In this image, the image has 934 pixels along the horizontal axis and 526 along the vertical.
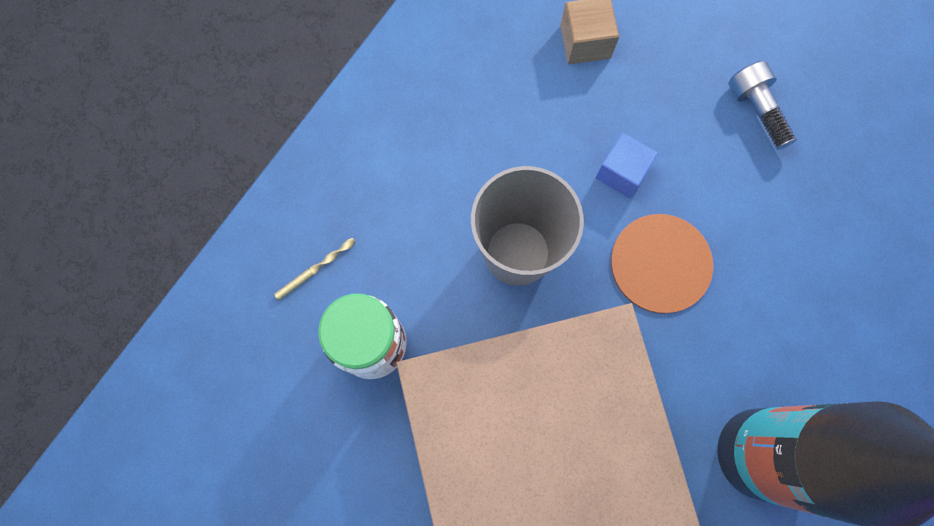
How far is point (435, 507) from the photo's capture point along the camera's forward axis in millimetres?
544

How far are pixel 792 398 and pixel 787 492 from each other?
15.0 cm

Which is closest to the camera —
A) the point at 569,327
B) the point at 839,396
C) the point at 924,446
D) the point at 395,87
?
the point at 924,446

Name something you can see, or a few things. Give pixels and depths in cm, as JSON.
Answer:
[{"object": "coaster", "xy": [662, 264], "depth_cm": 64.6}]

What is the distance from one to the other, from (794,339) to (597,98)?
0.931 ft

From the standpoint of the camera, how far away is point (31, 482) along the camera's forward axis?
0.609 metres

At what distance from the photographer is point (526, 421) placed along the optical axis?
0.558m

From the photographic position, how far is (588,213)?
0.661 m

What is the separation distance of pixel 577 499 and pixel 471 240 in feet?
0.793

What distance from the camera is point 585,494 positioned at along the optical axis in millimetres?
546

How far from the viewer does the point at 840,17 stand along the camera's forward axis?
27.73 inches

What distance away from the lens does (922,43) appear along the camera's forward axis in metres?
0.698

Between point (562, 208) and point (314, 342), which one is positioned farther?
point (314, 342)

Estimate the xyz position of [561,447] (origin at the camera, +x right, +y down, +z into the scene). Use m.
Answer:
(0.073, 0.142, 0.553)

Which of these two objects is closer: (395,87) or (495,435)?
(495,435)

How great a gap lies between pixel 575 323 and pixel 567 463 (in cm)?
10.9

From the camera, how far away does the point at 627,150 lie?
2.084 ft

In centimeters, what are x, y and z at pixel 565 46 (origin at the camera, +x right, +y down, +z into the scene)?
(9.5, -20.8, 68.9)
